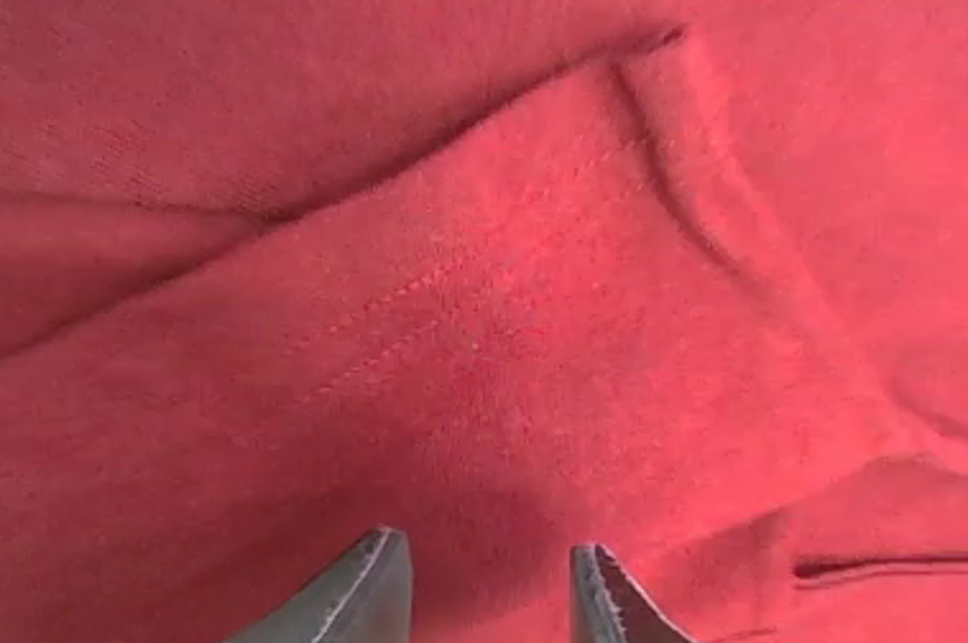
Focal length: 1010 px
Find: distance between gripper tips and the maroon cloth at [208, 200]. Use centimeters. Reply in plain English. Answer: Approximately 6.5 cm.
